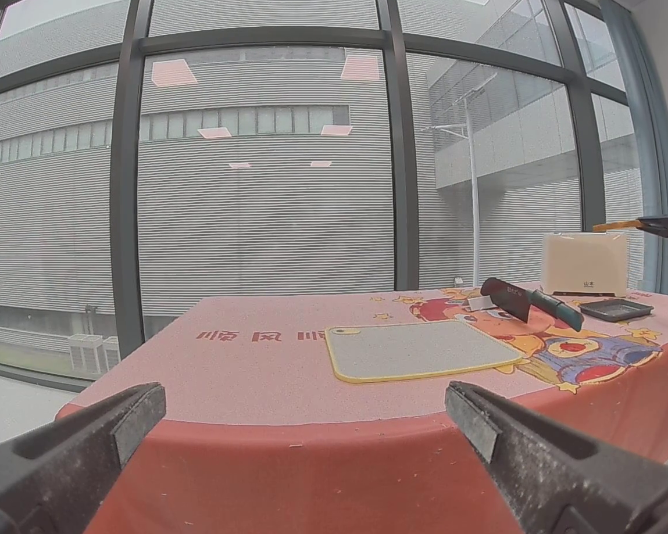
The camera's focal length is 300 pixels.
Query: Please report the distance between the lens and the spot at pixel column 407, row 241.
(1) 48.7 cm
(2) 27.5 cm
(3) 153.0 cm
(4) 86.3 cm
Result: (3)
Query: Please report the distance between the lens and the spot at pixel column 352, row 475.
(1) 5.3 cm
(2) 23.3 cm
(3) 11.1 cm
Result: (2)
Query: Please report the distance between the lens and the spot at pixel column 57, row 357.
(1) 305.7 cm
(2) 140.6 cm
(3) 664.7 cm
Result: (2)
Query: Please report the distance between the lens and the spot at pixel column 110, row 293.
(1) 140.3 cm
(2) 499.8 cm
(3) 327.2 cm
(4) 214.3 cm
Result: (1)
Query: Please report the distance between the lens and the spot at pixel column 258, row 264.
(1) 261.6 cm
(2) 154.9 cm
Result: (2)
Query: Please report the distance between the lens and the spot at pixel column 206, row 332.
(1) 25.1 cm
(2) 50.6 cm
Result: (2)
